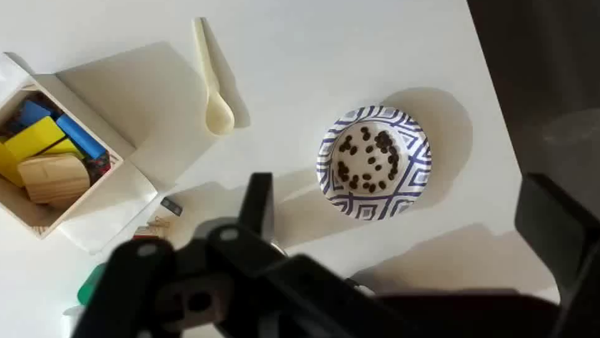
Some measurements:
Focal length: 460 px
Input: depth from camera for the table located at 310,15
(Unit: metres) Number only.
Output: 0.572
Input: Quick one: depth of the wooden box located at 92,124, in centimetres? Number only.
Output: 52.3
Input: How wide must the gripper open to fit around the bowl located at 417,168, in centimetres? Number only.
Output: 15.1
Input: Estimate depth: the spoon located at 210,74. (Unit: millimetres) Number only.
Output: 564
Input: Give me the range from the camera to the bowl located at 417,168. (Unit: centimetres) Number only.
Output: 60.0
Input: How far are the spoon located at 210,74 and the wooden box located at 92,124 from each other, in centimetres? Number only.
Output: 14.7
